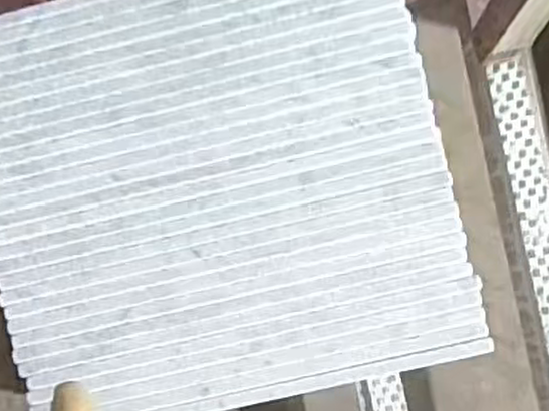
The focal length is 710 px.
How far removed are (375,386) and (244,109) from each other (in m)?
0.389

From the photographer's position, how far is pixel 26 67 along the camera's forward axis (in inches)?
18.59

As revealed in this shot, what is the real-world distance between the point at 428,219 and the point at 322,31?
0.451 ft

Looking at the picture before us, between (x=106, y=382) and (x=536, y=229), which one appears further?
(x=536, y=229)

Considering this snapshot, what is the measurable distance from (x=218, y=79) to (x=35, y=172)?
0.134m

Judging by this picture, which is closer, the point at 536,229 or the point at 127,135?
the point at 127,135

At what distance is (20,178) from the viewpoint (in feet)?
1.519

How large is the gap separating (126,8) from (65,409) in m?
0.262

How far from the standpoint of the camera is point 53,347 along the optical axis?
1.475 ft

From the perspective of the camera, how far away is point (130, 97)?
0.472m

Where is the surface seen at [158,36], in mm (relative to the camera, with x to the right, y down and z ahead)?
(-76, -107, 473)

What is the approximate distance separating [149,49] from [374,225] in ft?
0.605

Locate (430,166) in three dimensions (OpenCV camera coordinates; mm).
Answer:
(97, -23, 467)

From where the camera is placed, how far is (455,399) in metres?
0.921

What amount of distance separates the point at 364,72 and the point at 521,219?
369 millimetres

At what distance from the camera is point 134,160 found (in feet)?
1.533

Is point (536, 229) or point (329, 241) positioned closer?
point (329, 241)

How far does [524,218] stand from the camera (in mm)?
768

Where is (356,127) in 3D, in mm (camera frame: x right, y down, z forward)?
(51, -48, 471)

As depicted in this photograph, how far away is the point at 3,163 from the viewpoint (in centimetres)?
46.4

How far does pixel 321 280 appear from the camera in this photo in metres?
0.458
